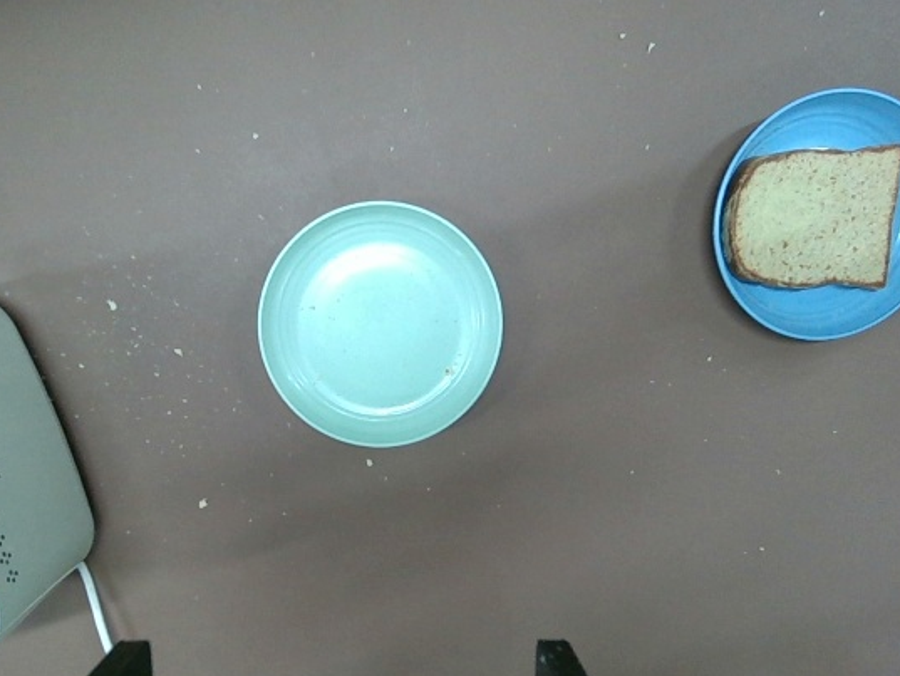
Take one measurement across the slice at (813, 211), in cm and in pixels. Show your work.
Physical size ≈ 10.8 cm
Opposite edges: (813, 150), (813, 286)
Size in pixels = 286 − 150 = 136 px
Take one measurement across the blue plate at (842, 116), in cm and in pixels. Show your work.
Physical size ≈ 19.6 cm
Opposite edges: (815, 94), (815, 339)
Size in pixels = 339 − 94 = 245 px
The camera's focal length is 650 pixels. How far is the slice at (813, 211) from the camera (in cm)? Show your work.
Depth = focal length × physical size ÷ size in pixels = 650 × 10.8 ÷ 136 = 51.6 cm
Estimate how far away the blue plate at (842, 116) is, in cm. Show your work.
Depth = focal length × physical size ÷ size in pixels = 650 × 19.6 ÷ 245 = 52.0 cm
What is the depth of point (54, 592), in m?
0.58
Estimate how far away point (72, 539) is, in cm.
51.4
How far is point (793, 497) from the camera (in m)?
0.60
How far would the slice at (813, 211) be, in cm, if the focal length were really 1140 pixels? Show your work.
Depth = focal length × physical size ÷ size in pixels = 1140 × 10.8 ÷ 136 = 90.5 cm
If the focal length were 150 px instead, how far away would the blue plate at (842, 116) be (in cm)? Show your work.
Depth = focal length × physical size ÷ size in pixels = 150 × 19.6 ÷ 245 = 12.0 cm
